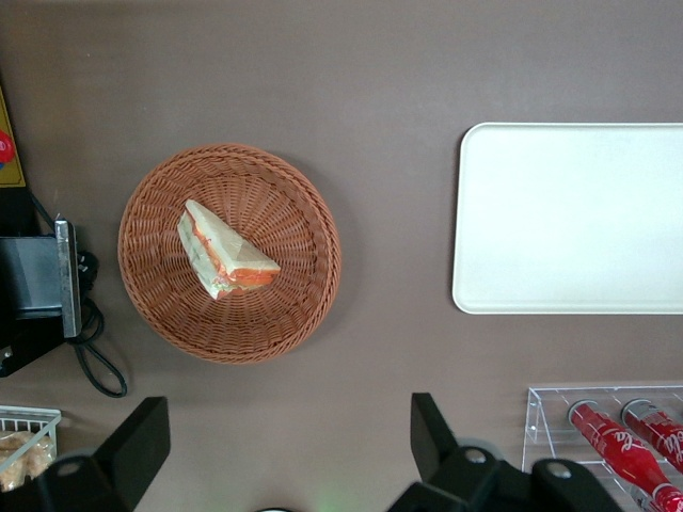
Looking at this photo, what's the depth of the point at (161, 440), in centimeters? Reply in plain English. Answer: Looks like 13.8 centimeters.
What is the distance between the point at (161, 440) and the point at (590, 408), measured point to point, in centimeters? Reply in plain English. Answer: 67.3 centimeters
What distance is the point at (590, 408) from the camera at, in centimeters? Reply in plain English. Answer: That's 62.5 centimeters.
Which of the point at (558, 16) or the point at (515, 338) is the shorter distance from the camera? Reply in plain English. Answer: The point at (558, 16), I think.
distance camera the point at (529, 37)
(in centimeters) Reply in plain English. Answer: 52.5 centimeters.
At what distance from the camera does the point at (228, 452) appear, in centimeters? Reply in plain English. Answer: 66.5 centimeters.
